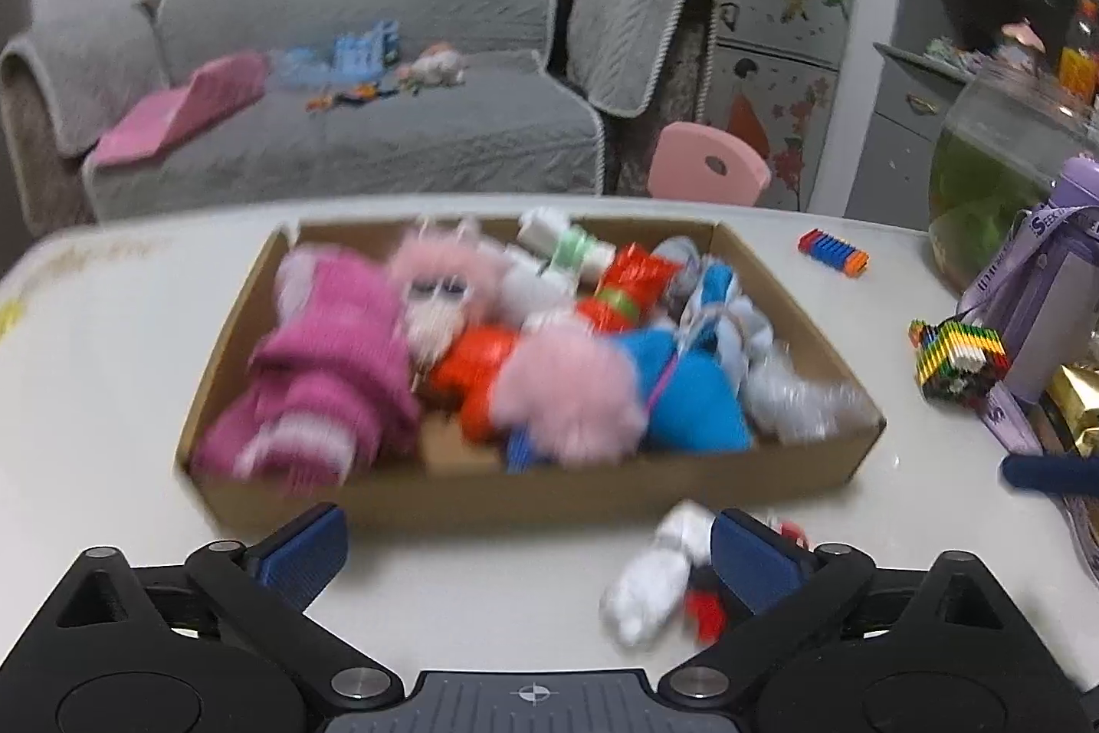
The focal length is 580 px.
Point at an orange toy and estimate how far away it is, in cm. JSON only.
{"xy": [634, 281], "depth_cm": 31.8}
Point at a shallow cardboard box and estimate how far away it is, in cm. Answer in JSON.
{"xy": [456, 488], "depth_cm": 22.1}
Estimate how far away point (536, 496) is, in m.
0.232
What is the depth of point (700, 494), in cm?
24.9
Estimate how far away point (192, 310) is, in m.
0.363
